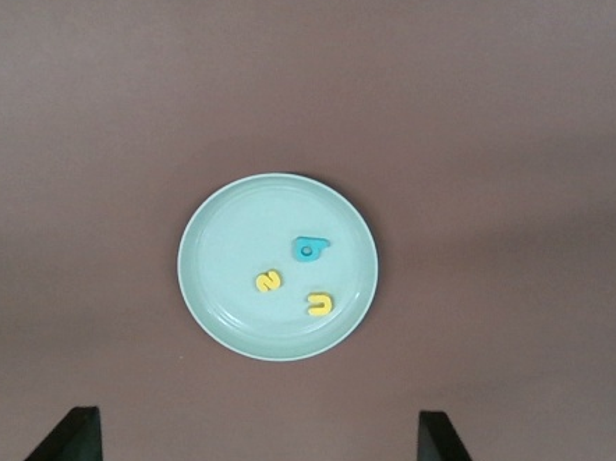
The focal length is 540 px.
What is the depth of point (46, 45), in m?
0.505
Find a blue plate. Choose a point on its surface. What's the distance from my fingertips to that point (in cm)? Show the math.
Where the fingertips would meet: pixel (264, 422), depth ≈ 16.4 cm
Blue plate: pixel (276, 245), depth ≈ 55.0 cm
Ahead = object depth − fingertip depth = 55.0 − 16.4 = 38.6 cm
Right of the fingertips ≈ -1.3 cm
Down from the fingertips ≈ -4.0 cm
Straight-line distance = √(ahead² + right² + down²) = √(38.6² + (-1.3)² + (-4.0)²) = 38.8 cm
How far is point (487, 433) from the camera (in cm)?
60.9
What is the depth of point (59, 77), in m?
0.513
